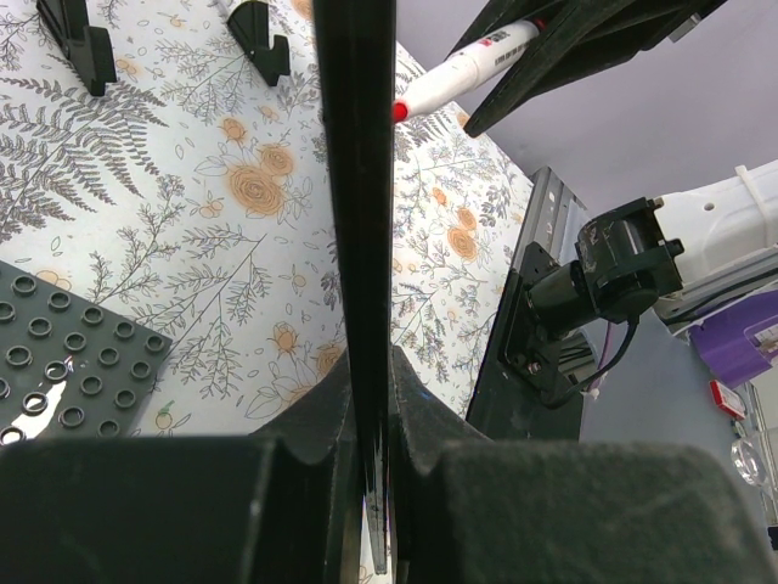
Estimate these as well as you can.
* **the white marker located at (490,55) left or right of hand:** right
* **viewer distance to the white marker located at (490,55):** 117 mm
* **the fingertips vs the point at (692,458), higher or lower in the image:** higher
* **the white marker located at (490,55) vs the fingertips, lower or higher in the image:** higher
